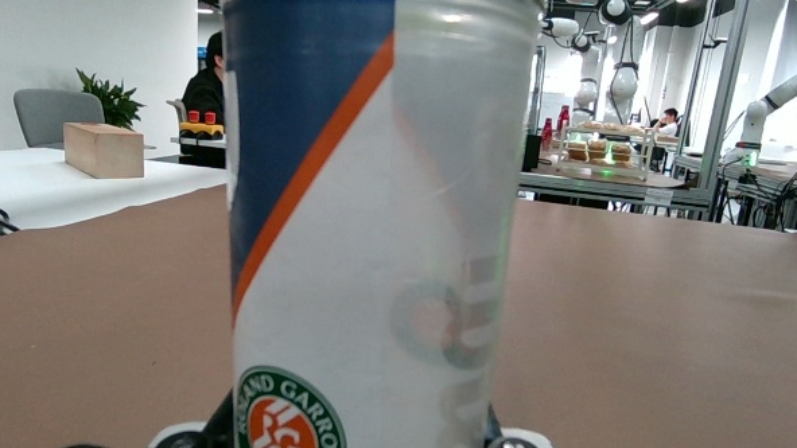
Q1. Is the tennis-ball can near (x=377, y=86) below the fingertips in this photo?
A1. no

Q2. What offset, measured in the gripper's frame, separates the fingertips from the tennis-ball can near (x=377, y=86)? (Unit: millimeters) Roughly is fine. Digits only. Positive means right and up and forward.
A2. +8, +91, -71

